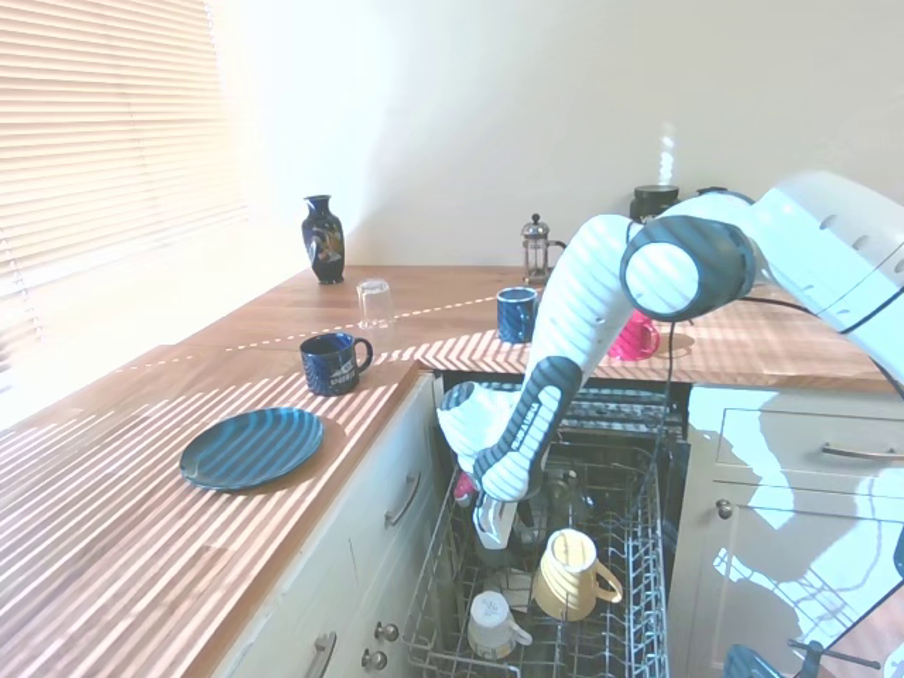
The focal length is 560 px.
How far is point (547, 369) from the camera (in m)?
0.69
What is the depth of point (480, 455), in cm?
79.0
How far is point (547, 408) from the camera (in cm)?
70.9
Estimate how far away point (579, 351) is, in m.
0.69
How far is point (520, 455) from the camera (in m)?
0.75
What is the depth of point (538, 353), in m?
0.70
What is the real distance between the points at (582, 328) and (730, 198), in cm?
20.9
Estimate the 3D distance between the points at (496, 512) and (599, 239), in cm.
49.1
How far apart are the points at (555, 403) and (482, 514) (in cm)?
28.8
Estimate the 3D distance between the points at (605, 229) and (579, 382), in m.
0.19
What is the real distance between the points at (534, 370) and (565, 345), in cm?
5.0
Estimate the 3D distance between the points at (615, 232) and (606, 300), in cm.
7.7
